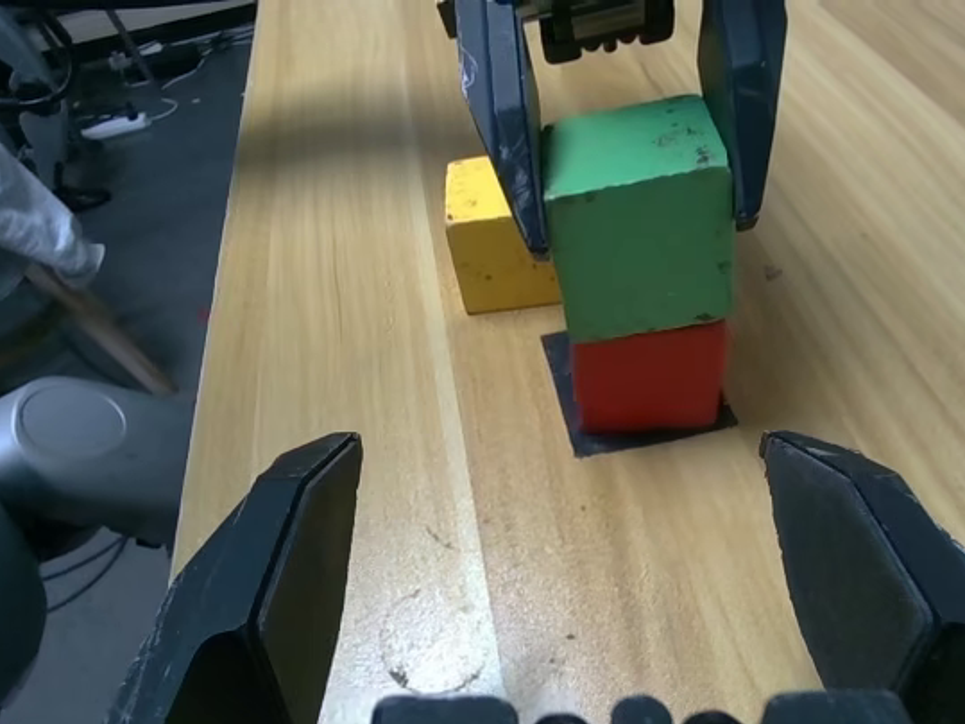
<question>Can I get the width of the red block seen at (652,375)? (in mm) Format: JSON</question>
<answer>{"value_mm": 41}</answer>
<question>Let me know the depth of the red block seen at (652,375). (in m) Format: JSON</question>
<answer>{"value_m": 0.193}</answer>
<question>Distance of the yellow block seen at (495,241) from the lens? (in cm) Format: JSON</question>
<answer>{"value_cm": 23.2}</answer>
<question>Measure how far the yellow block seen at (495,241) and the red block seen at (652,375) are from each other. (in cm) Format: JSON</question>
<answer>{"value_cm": 7.4}</answer>
